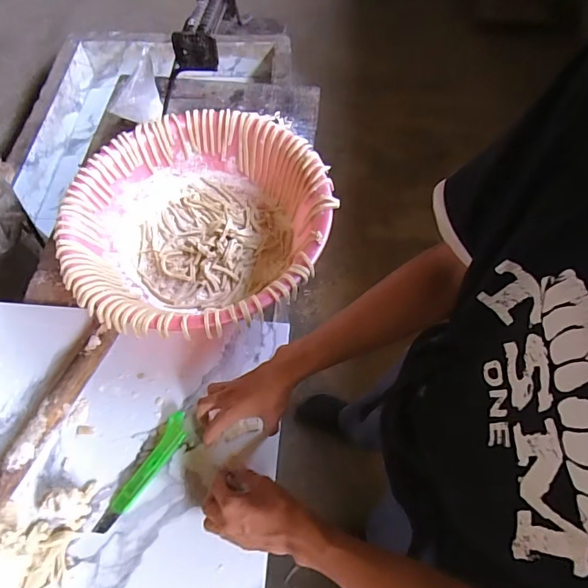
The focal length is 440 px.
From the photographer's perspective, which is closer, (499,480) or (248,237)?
(499,480)

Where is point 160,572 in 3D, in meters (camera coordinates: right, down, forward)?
(-0.168, 0.349, 0.555)

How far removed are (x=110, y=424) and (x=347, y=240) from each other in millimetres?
1319

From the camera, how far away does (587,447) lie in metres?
0.255

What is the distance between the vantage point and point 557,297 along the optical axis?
0.293 meters

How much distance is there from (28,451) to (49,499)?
2.92 inches

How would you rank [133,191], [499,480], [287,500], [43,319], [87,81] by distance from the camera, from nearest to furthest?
[499,480], [287,500], [43,319], [133,191], [87,81]

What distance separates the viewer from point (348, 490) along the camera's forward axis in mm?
1271

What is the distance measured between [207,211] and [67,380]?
1.208 ft

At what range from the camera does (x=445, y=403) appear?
0.458 m

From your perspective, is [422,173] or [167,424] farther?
[422,173]

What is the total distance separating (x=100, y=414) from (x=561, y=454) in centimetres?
58.4

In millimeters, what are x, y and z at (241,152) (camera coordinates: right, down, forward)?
(-98, -265, 806)

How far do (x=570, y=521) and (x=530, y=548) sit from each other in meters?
0.037

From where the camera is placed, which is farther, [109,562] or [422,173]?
[422,173]

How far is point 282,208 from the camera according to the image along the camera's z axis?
2.618 feet

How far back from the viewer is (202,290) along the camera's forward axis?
734 mm

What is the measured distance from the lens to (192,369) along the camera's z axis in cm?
66.8

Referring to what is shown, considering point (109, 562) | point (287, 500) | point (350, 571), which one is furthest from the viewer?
point (109, 562)

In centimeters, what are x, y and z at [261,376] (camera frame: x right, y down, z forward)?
(-4.1, 10.2, 54.4)

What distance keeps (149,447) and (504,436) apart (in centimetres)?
47.0

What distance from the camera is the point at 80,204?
0.702m

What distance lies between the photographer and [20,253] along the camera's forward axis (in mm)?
1149
